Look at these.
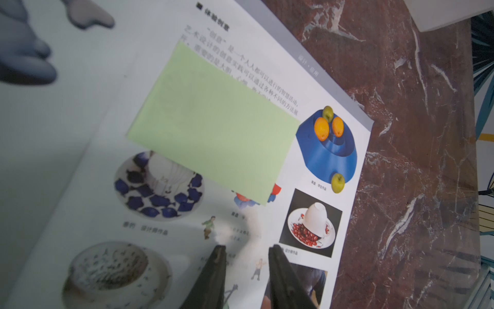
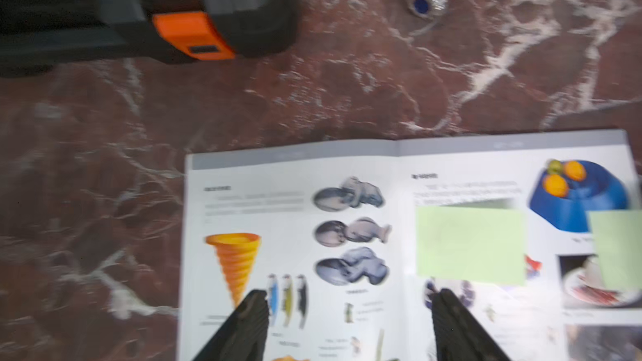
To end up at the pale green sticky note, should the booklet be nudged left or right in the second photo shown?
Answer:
right
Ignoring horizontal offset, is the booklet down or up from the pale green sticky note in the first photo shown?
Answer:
down
